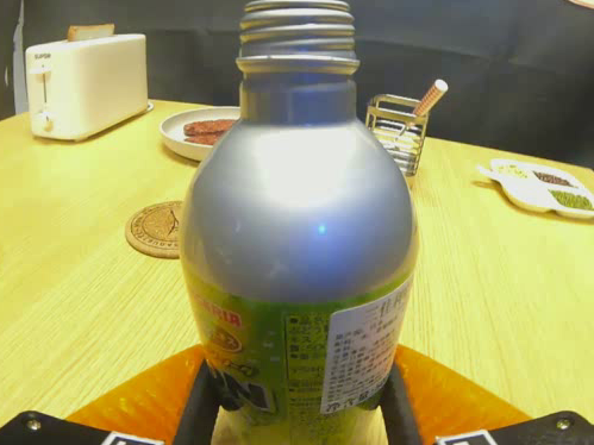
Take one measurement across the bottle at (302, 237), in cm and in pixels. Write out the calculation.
True size ≈ 5.6 cm
Edge pixels: (181, 237), (417, 237)
Apparent size = 417 - 181 = 236 px
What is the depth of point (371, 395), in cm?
10.9
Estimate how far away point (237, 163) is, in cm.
8.4
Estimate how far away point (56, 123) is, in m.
0.500
